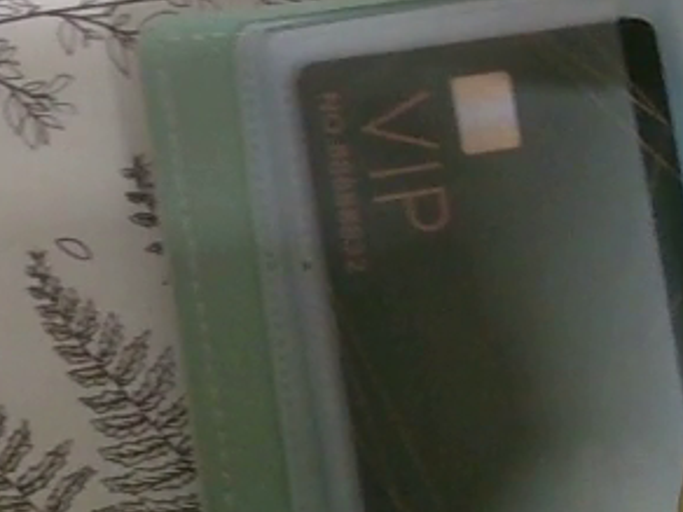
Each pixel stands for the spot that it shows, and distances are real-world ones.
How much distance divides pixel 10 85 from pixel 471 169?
6.8 centimetres

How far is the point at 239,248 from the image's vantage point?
0.409ft

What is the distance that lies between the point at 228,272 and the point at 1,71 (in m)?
0.046

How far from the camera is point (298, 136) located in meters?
0.125

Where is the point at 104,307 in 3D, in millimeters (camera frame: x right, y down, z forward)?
(-35, 7, 132)

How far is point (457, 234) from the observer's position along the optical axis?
0.129 metres

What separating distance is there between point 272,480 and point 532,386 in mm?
38

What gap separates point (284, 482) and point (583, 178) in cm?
5.9

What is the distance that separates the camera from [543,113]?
0.428 feet

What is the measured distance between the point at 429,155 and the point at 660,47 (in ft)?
0.126

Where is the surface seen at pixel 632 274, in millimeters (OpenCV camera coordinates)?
(41, 2, 133)

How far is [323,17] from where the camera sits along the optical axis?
0.419ft

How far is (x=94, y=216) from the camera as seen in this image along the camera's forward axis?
0.132 m

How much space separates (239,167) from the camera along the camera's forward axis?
4.89 inches

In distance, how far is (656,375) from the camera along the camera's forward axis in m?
0.134

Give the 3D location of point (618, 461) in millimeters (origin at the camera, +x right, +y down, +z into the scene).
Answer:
(38, 28, 134)

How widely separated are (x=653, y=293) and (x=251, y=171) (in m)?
0.060

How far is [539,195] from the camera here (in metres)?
0.130
